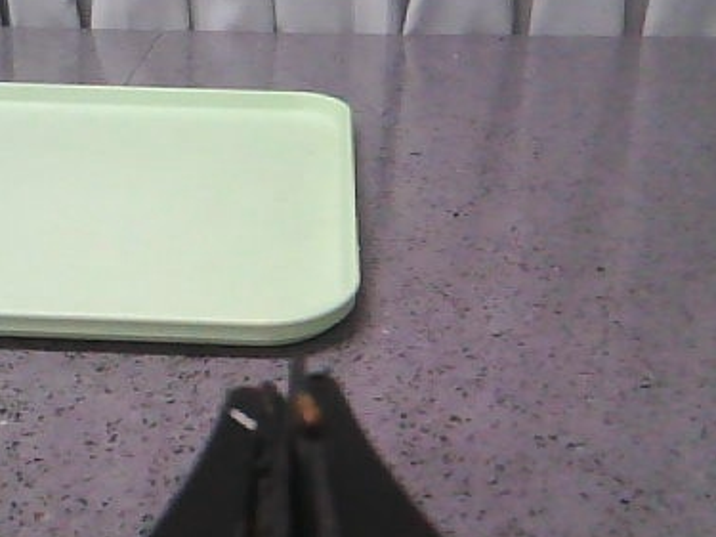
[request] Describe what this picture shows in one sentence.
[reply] A pale green tray with rounded corners sits on a speckled purplish-grey surface, with a dark, blurry gripper in the foreground and a pale, pleated-looking backdrop behind.
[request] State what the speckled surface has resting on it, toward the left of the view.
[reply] A pale green tray
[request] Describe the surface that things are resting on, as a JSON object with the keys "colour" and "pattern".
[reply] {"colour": "purplish grey", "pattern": "dark speckles"}
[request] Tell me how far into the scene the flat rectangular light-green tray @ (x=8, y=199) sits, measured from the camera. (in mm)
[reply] 406mm
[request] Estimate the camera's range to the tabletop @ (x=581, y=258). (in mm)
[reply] 385mm
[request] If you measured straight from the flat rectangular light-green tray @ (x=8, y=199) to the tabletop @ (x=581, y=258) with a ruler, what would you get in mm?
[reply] 245mm
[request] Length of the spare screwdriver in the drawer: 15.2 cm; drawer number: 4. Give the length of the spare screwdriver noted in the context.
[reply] The spare screwdriver is 15.2 cm long.
